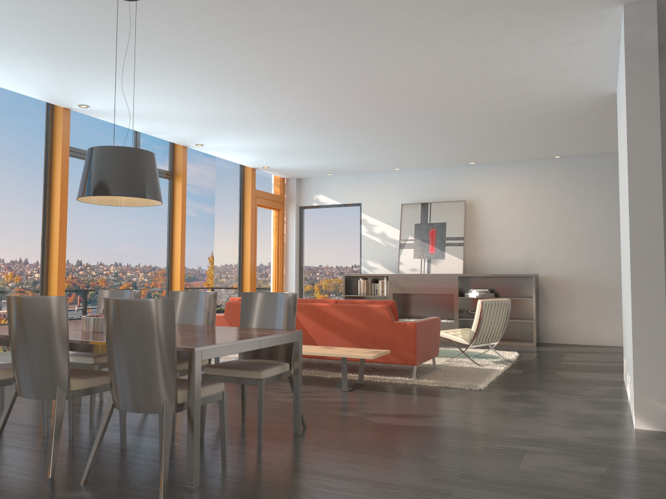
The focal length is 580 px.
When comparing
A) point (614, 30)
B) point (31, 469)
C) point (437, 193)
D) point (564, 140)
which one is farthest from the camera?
point (437, 193)

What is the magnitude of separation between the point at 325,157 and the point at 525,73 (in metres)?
4.56

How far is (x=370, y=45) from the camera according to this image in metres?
5.14

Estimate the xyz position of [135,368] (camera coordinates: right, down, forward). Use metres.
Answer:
(-0.99, 0.62, 2.90)

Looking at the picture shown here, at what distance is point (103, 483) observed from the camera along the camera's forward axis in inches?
118

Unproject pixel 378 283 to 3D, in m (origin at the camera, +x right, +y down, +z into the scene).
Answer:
(0.83, 0.71, 10.46)

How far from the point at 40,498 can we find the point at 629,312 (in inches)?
167

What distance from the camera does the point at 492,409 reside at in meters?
4.74

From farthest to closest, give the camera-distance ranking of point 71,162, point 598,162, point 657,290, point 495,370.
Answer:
1. point 598,162
2. point 71,162
3. point 495,370
4. point 657,290

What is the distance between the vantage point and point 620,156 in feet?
19.1

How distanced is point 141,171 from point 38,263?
382 centimetres

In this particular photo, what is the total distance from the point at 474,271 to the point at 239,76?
6070mm

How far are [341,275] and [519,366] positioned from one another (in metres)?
5.02

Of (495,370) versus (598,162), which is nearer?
(495,370)

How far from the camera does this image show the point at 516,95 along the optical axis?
6.52 metres

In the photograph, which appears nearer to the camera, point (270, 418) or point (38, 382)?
point (38, 382)

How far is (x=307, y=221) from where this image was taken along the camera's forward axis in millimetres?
11956

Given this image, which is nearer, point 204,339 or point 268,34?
point 204,339

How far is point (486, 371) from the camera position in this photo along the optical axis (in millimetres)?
6426

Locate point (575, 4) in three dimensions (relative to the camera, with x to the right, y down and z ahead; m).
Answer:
(1.83, -1.81, 4.36)

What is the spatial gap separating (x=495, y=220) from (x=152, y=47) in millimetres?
6924

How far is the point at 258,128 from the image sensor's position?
801cm

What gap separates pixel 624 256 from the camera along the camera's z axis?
5245mm
